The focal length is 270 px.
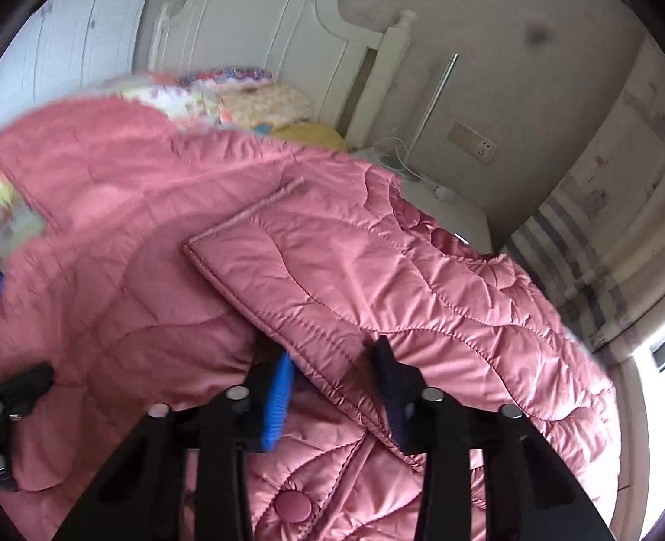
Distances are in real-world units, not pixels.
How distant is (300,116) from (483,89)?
2.170 ft

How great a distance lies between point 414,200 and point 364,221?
0.56 metres

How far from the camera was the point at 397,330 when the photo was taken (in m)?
0.14

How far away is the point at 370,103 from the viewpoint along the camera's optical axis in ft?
2.67

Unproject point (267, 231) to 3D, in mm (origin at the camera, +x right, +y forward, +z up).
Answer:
(-41, 164, 25)

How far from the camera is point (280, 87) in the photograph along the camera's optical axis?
819 millimetres

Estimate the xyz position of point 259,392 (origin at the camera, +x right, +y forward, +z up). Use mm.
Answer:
(-24, 79, -40)

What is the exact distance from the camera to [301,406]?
0.348ft

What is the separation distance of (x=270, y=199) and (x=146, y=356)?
0.14 meters

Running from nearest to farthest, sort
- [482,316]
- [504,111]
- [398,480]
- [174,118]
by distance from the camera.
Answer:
[398,480] → [482,316] → [174,118] → [504,111]

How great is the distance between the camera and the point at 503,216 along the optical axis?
83.8 cm

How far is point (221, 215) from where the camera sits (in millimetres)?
178

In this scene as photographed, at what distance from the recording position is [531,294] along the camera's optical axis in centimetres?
22.3

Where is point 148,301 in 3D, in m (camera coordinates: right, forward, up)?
(-0.099, 0.117, -0.016)

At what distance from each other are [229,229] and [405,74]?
36.84 inches

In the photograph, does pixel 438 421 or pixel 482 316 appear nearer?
pixel 438 421

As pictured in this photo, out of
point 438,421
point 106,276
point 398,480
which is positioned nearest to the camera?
point 438,421

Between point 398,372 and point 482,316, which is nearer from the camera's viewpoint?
point 398,372

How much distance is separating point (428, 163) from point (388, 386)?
37.55 inches

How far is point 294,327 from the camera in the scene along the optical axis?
0.394 ft

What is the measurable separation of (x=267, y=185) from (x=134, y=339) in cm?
16.3

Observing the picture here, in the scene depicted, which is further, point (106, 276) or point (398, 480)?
point (106, 276)

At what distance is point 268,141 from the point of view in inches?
10.25
